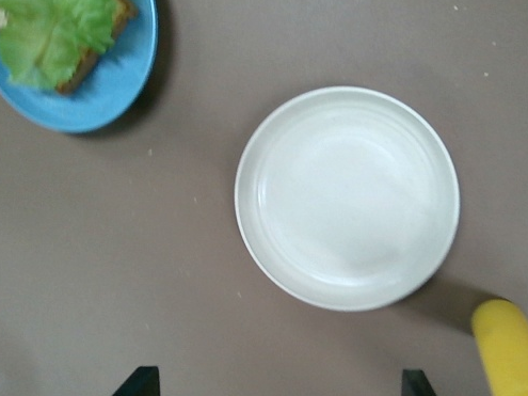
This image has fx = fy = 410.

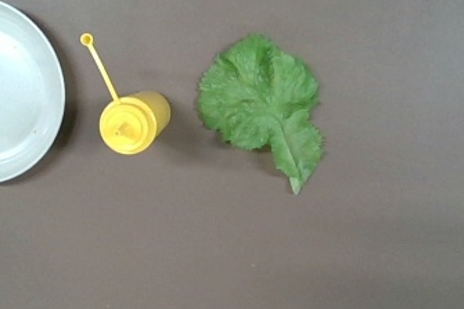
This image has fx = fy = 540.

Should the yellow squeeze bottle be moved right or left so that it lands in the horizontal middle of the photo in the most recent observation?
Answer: right
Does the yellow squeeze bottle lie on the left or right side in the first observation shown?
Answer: right
